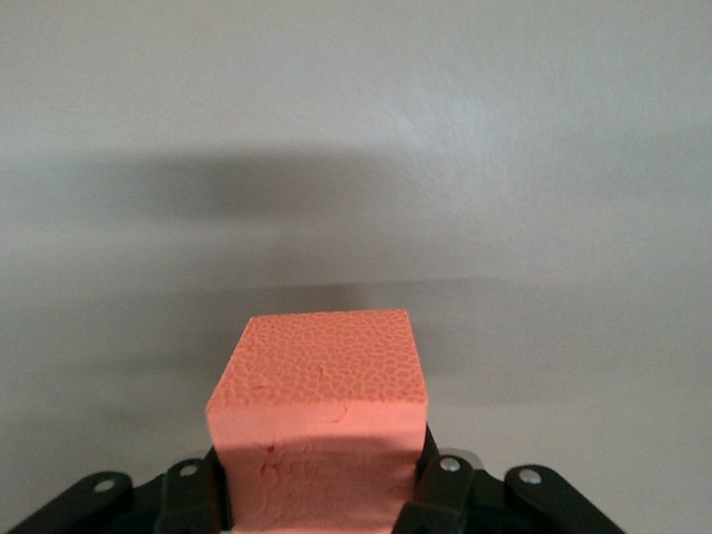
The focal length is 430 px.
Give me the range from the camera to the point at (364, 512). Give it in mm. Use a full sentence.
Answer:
From where the picture was taken, the point at (364, 512) is about 125 mm away.
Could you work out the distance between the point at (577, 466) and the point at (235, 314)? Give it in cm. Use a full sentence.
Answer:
As the crow flies, the point at (577, 466) to the point at (235, 314) is 21.6 cm.
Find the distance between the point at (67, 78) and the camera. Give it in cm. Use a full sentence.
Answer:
The depth of the point at (67, 78) is 19.5 cm.
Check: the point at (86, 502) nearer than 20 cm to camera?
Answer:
Yes.
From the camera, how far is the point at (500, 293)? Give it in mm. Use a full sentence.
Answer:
The z-distance from the camera to the point at (500, 293) is 225 mm.
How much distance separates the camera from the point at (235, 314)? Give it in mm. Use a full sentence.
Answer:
The distance between the lens and the point at (235, 314) is 224 mm.
